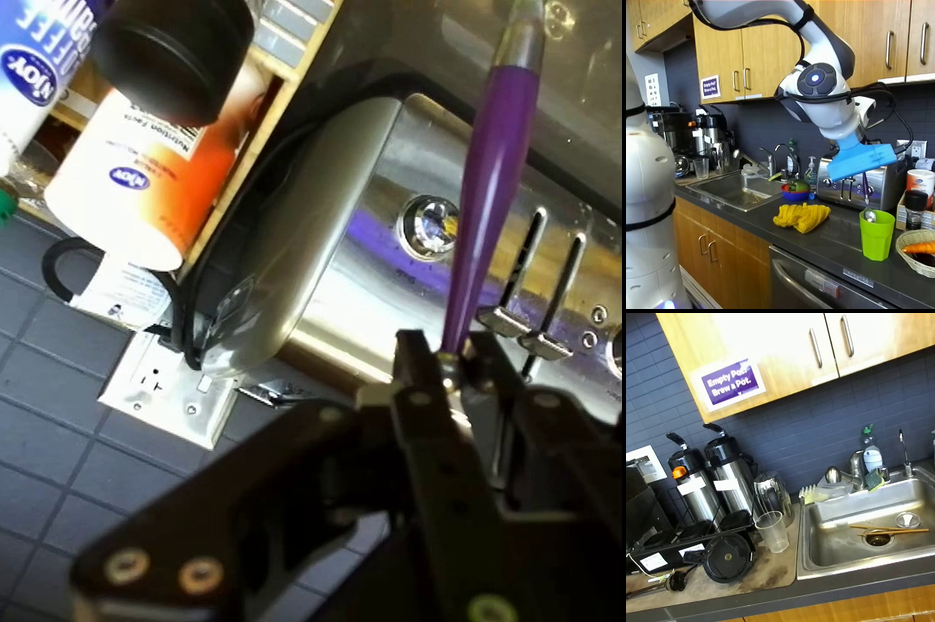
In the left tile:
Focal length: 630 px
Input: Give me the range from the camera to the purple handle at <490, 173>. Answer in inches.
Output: 5
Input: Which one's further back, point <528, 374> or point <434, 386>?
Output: point <528, 374>
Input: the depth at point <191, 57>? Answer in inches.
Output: 10
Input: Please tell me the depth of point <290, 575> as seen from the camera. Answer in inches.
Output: 4
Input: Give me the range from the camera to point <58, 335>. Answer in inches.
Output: 23
